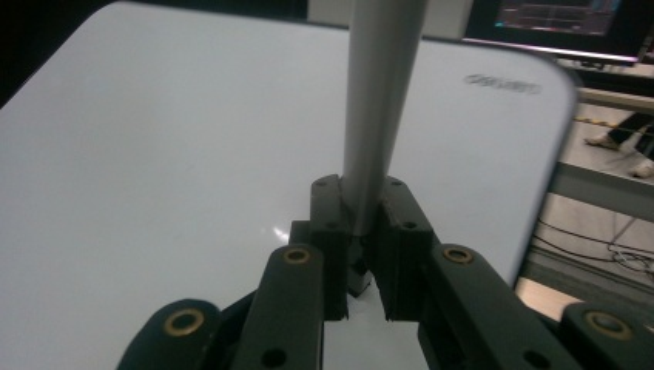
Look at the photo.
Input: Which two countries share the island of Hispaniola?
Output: Haiti and the Dominican Republic
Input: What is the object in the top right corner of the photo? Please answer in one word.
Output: Monitor
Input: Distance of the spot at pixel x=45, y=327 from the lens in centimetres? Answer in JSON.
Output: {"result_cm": 16.5}
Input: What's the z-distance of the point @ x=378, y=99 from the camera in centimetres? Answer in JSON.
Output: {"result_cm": 6.3}
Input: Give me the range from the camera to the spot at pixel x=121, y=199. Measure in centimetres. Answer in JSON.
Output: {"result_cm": 19.2}
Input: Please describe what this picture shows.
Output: A black robotic gripper holds a pale grey cylindrical object above a glossy white surface with rounded corners, with part of a room visible in the background.
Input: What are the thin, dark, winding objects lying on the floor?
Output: They are cables.
